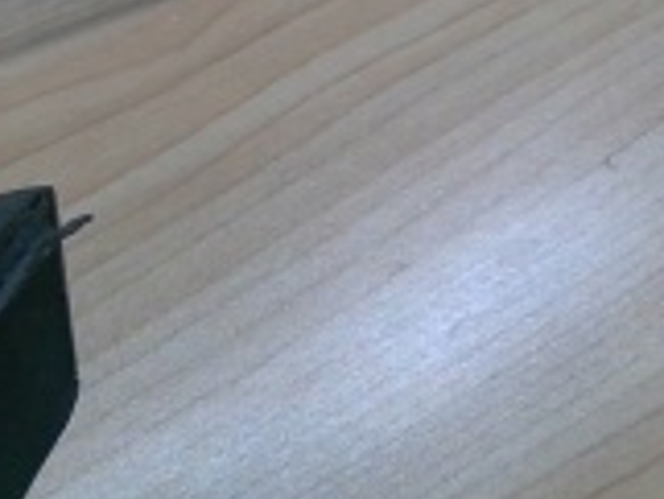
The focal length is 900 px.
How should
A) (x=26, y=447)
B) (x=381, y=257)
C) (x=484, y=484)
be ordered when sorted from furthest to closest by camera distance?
(x=381, y=257) > (x=484, y=484) > (x=26, y=447)

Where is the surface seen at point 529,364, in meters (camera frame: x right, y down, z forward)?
(0.033, 0.019, 0.149)

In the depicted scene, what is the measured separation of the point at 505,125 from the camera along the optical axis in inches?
6.98

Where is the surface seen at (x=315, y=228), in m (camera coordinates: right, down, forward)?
(-0.003, -0.004, 0.161)

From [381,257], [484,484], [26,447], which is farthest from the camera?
[381,257]

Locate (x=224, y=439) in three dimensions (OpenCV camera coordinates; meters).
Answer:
(-0.016, 0.029, 0.139)

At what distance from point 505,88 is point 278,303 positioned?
0.224 feet

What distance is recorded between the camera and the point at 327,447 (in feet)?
0.458

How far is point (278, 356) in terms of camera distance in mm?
148

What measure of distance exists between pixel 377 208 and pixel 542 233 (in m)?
0.031

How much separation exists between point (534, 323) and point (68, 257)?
3.20 inches

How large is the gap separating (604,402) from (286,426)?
0.052 metres

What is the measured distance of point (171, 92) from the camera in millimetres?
176

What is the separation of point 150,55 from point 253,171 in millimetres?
36

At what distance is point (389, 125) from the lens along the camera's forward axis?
175 mm

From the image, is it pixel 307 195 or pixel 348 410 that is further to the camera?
pixel 307 195

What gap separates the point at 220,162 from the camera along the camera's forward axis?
0.551 ft

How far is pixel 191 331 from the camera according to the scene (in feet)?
0.488

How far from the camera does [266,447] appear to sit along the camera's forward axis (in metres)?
0.139

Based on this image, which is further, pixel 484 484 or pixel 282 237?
pixel 282 237

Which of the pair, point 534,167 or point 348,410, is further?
point 534,167

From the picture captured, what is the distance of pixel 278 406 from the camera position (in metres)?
0.143

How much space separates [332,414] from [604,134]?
82mm
